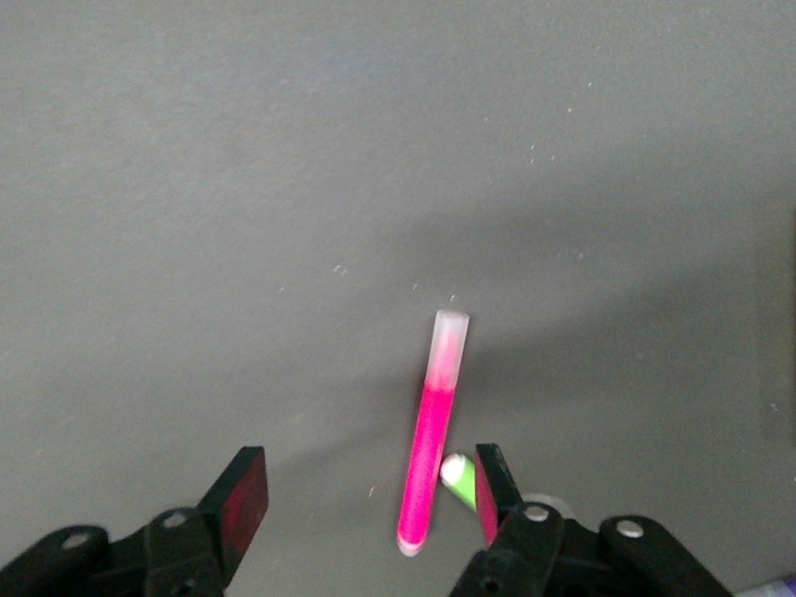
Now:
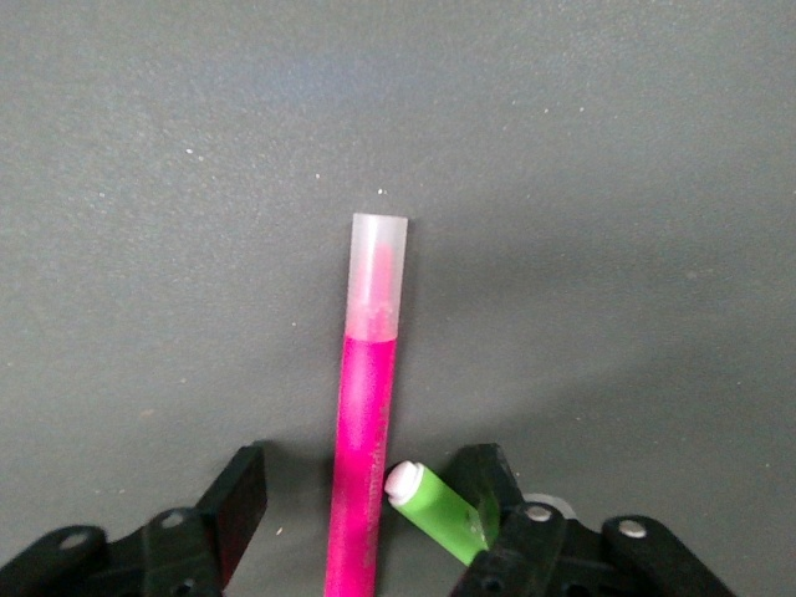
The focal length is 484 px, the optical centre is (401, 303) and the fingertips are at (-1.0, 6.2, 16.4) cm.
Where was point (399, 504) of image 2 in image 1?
[448, 485]
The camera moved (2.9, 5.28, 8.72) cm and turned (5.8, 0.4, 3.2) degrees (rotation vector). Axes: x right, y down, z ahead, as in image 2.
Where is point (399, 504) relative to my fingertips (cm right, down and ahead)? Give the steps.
Match in image 1: (448, 485)
Lens distortion: small
With the camera's turn undone = (448, 485) rotated by (-5.8, -0.4, -3.2) degrees = (459, 540)
Disparity in x = 459 - 399 = 60 px
Pixels from centre = 459 - 401 = 58 px
Depth = (focal length * move right - pixels from centre * move ahead) / disparity = (484 * 2.9 - 58 * 8.72) / 60 = (1403.6 - 505.76) / 60 = 897.84 / 60 = 15.0 cm
Right of the camera = (x - centre x) * depth / focal length = (399 - 401) * 15.0 / 484 = -0.1 cm
Down from the camera = (y - centre y) * depth / focal length = (504 - 303) * 15.0 / 484 = 6.2 cm
Offset = (right, down, depth) - fingertips = (-0.1, 6.2, 15.0) - (-1.0, 6.2, 16.4) = (0.9, 0.0, -1.4) cm
Would closing now pinch that exact spot? yes
